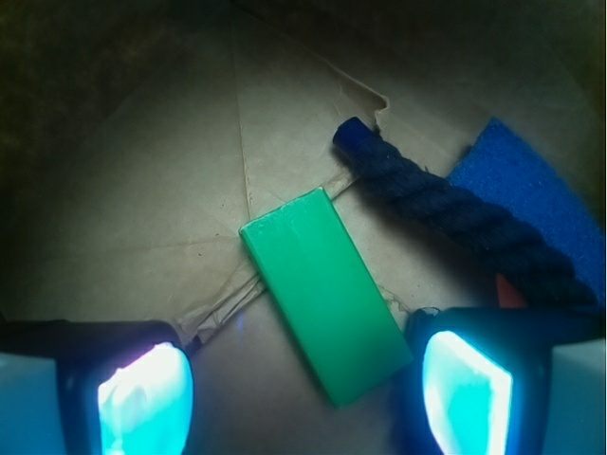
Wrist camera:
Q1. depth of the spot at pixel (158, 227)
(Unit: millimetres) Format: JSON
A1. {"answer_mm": 113}

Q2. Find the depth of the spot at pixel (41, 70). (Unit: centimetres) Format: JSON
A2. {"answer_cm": 10.2}

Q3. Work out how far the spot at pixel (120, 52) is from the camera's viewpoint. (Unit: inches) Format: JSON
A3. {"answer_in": 4.6}

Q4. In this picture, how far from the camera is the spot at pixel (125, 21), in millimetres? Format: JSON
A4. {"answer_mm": 112}

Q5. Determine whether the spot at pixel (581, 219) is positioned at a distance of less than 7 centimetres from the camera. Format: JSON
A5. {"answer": false}

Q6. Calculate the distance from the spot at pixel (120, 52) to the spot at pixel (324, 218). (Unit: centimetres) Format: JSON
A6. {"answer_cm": 10.5}

